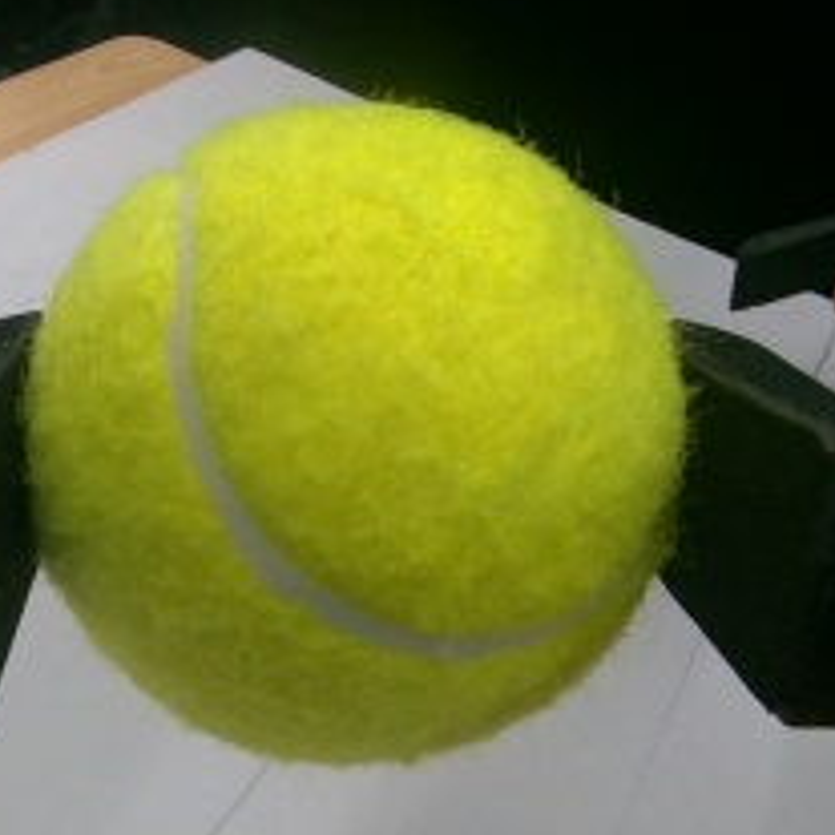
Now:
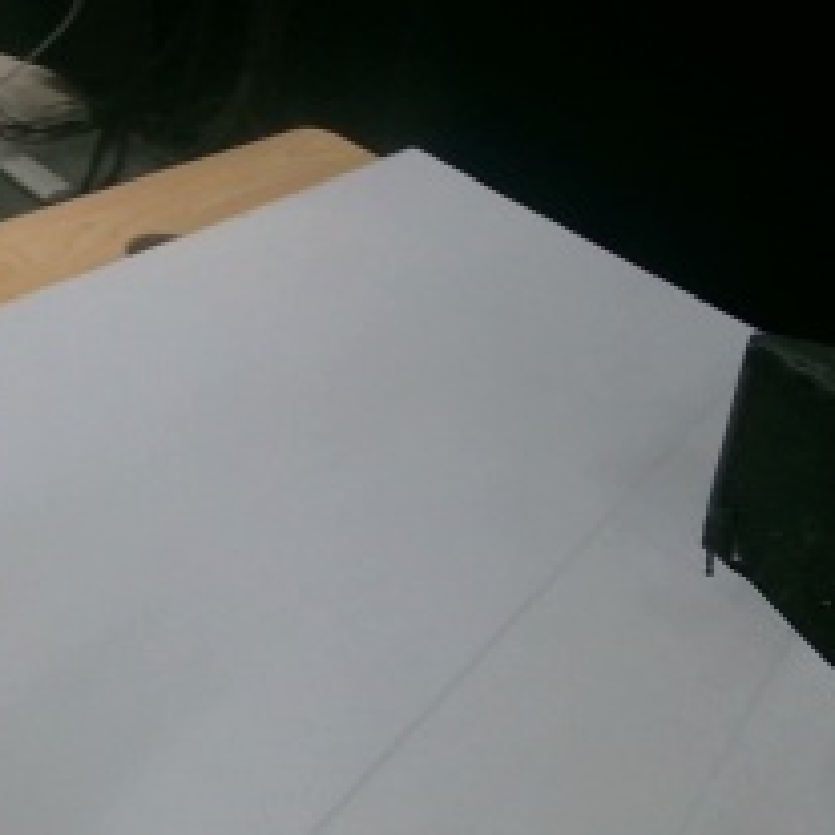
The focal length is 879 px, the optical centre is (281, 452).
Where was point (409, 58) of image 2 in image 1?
out of view
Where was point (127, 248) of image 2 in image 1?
out of view
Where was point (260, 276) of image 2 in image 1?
[44, 225]
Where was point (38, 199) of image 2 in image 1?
out of view
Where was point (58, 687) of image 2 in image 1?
out of view
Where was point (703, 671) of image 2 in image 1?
[605, 688]
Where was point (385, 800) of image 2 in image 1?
out of view
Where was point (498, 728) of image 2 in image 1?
[333, 819]
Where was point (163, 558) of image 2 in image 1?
out of view
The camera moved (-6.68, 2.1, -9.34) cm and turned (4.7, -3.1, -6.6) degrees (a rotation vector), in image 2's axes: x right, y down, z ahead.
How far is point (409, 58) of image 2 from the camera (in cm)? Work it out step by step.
Match in image 1: out of view, so can't triangulate
Depth ≈ 150.2 cm
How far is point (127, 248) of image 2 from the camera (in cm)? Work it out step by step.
Match in image 1: out of view, so can't triangulate
Depth ≈ 56.6 cm
